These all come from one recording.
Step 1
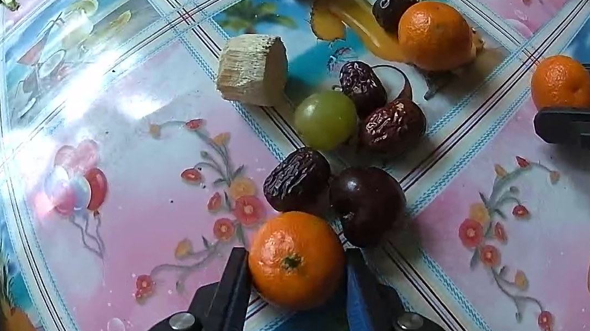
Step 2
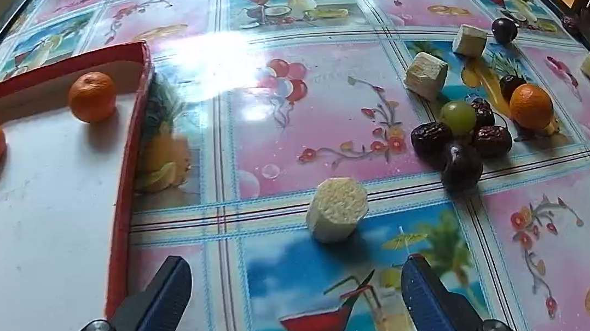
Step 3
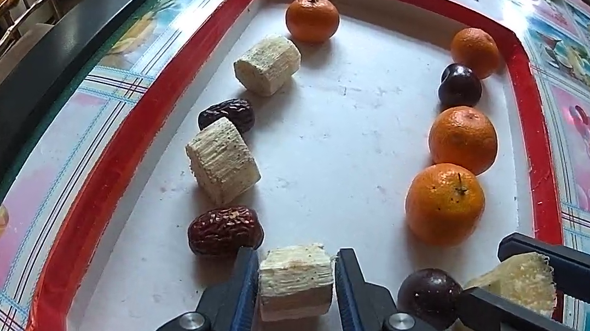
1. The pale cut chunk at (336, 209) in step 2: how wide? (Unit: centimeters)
2.5 cm
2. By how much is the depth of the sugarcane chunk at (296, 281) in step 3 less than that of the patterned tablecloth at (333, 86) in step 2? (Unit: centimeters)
13.2 cm
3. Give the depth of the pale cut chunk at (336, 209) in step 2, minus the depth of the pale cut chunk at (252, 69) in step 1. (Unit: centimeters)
2.6 cm
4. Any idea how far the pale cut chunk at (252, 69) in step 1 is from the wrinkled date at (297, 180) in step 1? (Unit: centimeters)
4.8 cm
